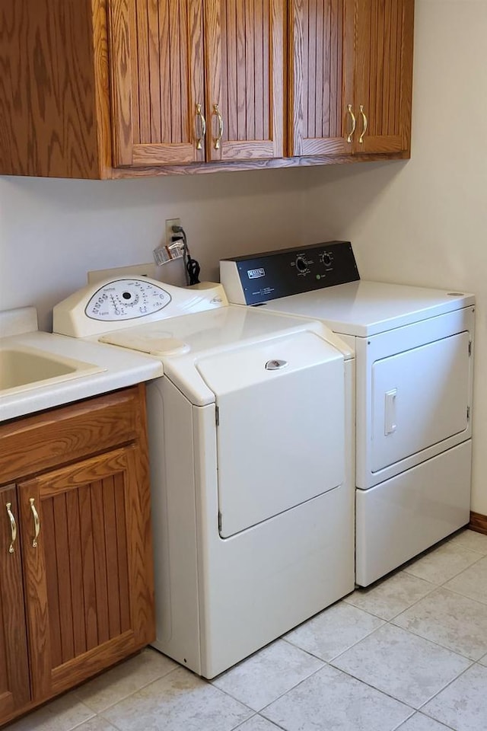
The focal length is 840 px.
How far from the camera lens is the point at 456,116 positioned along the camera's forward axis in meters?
2.90

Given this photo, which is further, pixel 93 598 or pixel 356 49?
pixel 356 49

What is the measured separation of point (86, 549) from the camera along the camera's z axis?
2131mm

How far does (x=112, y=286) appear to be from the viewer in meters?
2.61

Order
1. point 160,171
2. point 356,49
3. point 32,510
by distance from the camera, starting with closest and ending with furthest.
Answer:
point 32,510 < point 160,171 < point 356,49

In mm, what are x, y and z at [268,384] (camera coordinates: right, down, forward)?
(69, 51, 2293)

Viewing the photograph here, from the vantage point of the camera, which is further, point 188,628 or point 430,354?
point 430,354

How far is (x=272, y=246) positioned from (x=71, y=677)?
1.82 m

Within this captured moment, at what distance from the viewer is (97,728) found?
2.11m

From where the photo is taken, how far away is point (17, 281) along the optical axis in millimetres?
2537

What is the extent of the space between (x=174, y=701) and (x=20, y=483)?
737mm

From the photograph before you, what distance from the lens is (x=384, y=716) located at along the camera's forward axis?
2.14m

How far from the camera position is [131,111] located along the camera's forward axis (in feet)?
7.24

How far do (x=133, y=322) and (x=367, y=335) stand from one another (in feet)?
2.38

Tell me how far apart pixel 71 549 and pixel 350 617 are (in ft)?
3.16

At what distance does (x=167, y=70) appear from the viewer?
2.28 metres

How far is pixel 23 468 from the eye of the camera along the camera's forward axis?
195cm

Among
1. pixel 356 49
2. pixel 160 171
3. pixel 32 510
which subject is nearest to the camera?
pixel 32 510

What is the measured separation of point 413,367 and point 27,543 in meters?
1.36

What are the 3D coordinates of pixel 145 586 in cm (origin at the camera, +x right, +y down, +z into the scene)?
(-27, 60, 230)

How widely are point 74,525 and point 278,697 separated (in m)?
0.71

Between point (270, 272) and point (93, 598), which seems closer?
point (93, 598)

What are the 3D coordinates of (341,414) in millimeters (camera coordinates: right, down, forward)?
(294, 148, 2531)
